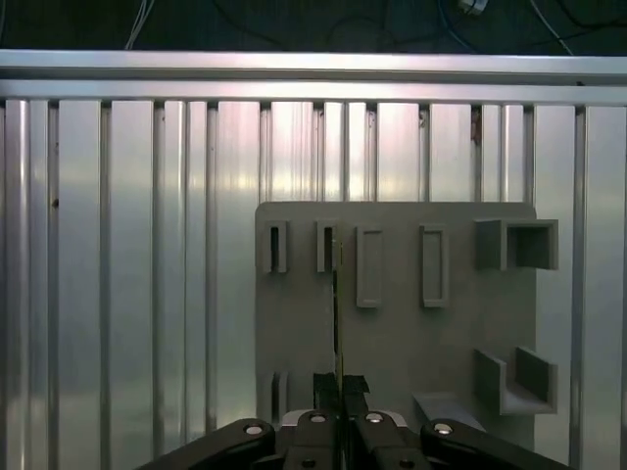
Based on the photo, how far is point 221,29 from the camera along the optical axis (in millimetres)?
1097

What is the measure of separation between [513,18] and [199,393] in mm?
1304

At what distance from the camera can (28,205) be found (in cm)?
28.9

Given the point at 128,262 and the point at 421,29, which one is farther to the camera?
the point at 421,29

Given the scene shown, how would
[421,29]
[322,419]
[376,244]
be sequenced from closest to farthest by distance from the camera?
1. [322,419]
2. [376,244]
3. [421,29]

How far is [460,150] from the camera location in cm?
29.1

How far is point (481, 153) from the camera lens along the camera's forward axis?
29.5 cm

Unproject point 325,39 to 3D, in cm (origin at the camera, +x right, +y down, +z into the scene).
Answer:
(4.0, -57.2, 109.8)

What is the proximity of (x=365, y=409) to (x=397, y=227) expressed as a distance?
0.573ft

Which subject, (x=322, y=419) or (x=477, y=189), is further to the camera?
(x=477, y=189)

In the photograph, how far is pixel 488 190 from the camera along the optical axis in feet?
0.954

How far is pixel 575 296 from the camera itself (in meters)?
0.292

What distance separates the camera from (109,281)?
291mm

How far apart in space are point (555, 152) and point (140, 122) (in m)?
0.314

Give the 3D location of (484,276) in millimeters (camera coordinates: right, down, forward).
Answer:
(126, 26, 283)

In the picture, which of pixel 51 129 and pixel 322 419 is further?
pixel 51 129

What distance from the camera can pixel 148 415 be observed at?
0.290 m

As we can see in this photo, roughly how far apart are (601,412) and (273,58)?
36.5 centimetres

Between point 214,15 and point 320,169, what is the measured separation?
1.038m

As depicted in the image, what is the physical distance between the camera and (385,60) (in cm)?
28.8

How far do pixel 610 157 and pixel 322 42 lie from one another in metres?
0.968

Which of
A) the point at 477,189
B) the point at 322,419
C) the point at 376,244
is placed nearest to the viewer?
the point at 322,419

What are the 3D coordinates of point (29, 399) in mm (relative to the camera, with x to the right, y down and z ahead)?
(-212, 120, 289)
